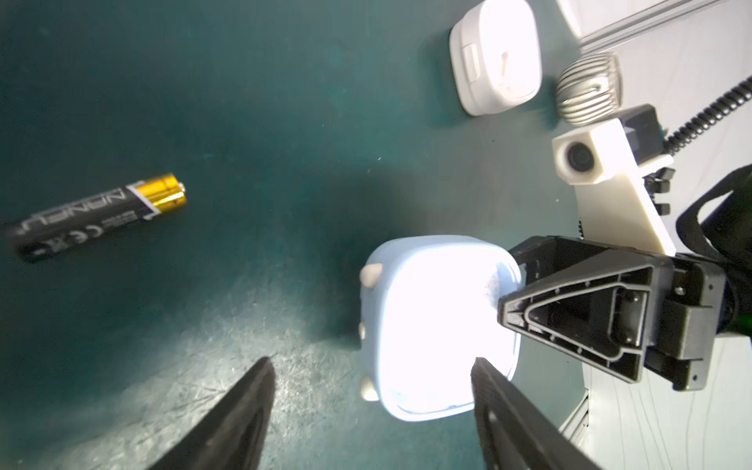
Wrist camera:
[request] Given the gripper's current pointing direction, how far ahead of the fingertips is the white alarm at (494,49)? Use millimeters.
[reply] 211 mm
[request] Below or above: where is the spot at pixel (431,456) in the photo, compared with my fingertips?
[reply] Below
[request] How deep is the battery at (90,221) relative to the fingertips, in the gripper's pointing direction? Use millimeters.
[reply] 20 mm
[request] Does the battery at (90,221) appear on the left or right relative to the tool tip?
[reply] Left
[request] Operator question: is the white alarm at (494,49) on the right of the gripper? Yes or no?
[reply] Yes
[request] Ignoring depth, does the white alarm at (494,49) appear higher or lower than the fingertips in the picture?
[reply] Higher
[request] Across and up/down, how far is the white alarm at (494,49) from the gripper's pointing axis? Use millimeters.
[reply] 108 mm to the right, 114 mm up
